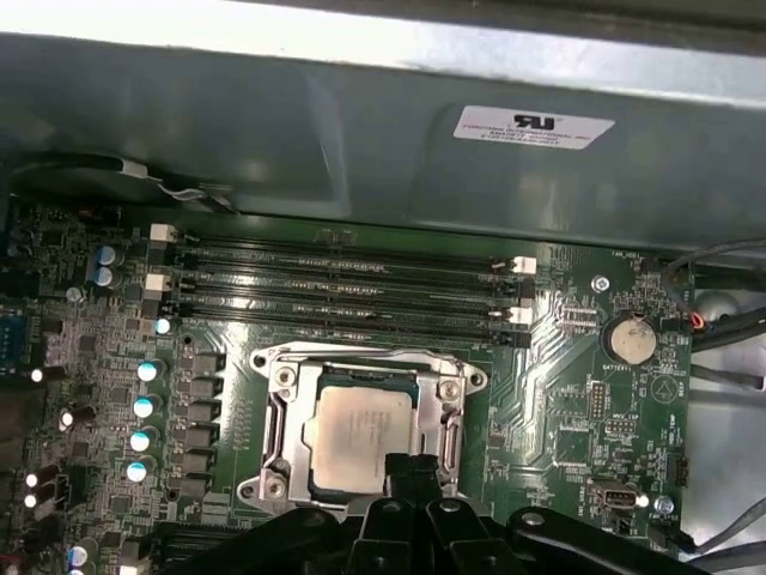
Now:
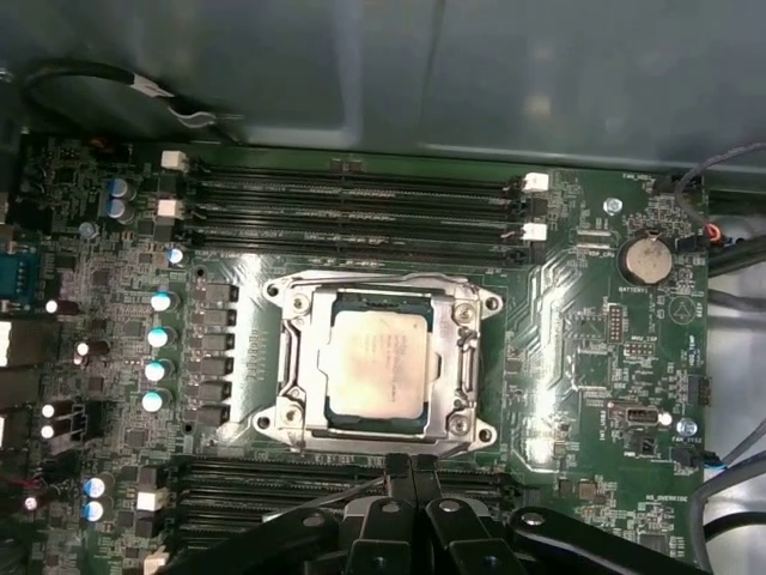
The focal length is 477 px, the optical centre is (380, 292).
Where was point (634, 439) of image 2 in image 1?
[612, 516]
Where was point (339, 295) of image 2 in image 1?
[325, 368]
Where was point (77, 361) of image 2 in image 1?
[62, 427]
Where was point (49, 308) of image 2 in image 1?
[35, 377]
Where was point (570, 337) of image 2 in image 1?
[553, 413]
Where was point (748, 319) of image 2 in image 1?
[730, 393]
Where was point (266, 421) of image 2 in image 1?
[250, 490]
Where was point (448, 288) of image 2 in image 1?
[433, 363]
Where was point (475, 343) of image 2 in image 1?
[459, 419]
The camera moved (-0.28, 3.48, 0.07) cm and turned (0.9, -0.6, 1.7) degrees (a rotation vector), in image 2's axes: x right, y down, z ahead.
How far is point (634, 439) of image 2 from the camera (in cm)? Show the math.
Match in image 1: (612, 516)
Lens distortion: small
Without the rotation = (612, 516) rotated by (-0.9, 0.6, -1.7) degrees = (627, 519)
Disparity in y = 519 − 439 = 80 px
Pixels from centre = 519 − 292 = 227 px
Depth = (focal length × move down − pixels from centre × move ahead) ÷ disparity = (477 × 3.48 − 227 × 0.07) ÷ 80 = (1659.96 − 15.89) ÷ 80 = 1644.07 ÷ 80 = 20.6 cm
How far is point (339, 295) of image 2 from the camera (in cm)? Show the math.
Match in image 1: (325, 368)
Lens distortion: small
Without the rotation = (325, 368) rotated by (-0.9, 0.6, -1.7) degrees = (332, 377)
Disparity in y = 377 − 295 = 82 px
Pixels from centre = 377 − 292 = 85 px
Depth = (focal length × move down − pixels from centre × move ahead) ÷ disparity = (477 × 3.48 − 85 × 0.07) ÷ 82 = (1659.96 − 5.95) ÷ 82 = 1654.01 ÷ 82 = 20.2 cm
